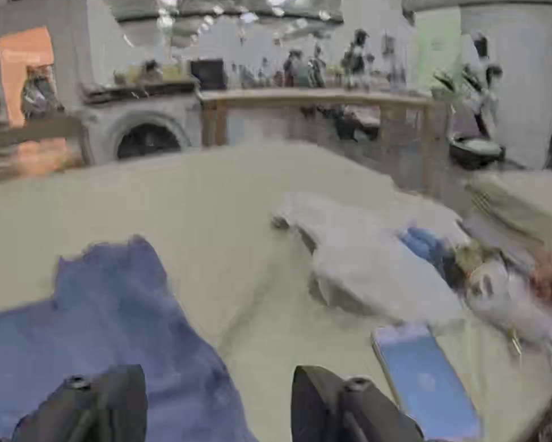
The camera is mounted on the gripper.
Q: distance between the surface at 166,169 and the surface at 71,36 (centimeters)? Roughly 618.5 centimeters.
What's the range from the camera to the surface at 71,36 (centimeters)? The camera is 468.9 centimeters from the surface at 71,36.
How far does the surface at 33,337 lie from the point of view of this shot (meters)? Estimated at 0.299 meters.
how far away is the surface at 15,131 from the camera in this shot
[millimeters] Looks like 1316 millimeters.
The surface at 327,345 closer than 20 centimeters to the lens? no
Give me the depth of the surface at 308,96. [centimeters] 176.2 centimeters or so.
